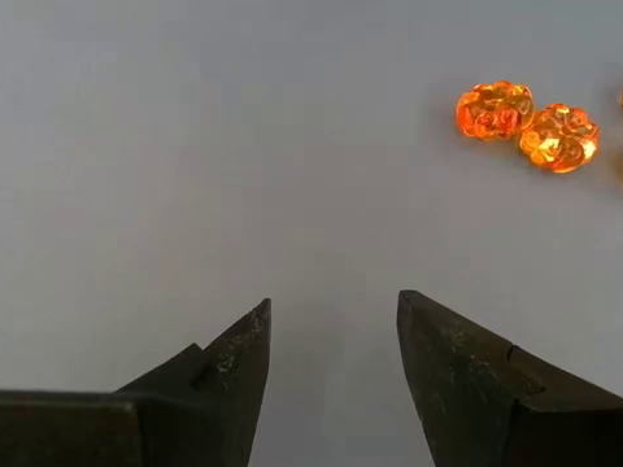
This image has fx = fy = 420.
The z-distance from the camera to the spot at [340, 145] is 15.7 centimetres.
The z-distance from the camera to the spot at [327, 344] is 13.3 centimetres.
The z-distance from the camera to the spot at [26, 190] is 14.0 centimetres.
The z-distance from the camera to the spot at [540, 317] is 14.2 centimetres.
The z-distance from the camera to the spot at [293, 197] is 14.8 centimetres.
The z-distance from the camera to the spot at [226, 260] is 13.8 centimetres.
